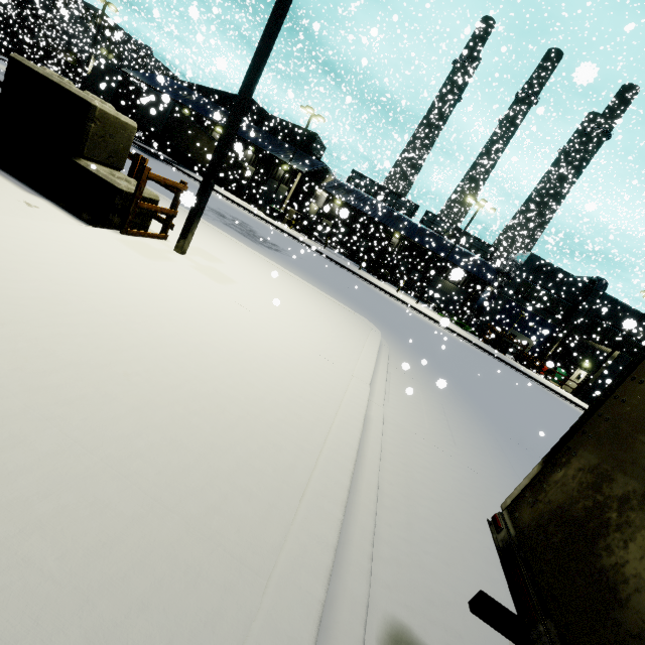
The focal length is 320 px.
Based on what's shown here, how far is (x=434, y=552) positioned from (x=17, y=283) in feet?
15.9

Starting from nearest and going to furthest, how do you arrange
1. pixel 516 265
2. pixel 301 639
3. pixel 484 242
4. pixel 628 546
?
pixel 628 546, pixel 301 639, pixel 516 265, pixel 484 242

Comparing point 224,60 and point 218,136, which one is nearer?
point 224,60

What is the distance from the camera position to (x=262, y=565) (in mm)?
1949

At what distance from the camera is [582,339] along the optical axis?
31938 millimetres

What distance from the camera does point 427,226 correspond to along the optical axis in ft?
148

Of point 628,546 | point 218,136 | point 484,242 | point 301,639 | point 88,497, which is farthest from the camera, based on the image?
point 484,242

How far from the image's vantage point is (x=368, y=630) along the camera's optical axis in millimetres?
2203

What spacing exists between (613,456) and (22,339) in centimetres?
388

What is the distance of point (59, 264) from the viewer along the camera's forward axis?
382 cm

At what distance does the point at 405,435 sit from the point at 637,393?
3849mm

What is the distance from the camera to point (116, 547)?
1.66 metres

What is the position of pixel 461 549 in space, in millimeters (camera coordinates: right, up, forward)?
(1468, -2407, 3416)

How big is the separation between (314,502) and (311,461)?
48 centimetres

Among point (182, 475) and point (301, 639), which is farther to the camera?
point (182, 475)

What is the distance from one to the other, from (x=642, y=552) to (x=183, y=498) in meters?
2.25

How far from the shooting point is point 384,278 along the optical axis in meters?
34.0

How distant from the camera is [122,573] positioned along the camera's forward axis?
62.2 inches

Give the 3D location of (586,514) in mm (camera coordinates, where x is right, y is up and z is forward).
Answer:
(1182, -861, 1446)

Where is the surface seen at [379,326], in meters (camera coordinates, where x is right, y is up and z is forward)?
(2.17, -0.13, 12.27)

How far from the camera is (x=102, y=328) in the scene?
3.17 meters

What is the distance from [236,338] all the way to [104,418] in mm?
2283

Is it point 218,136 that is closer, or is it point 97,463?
point 97,463
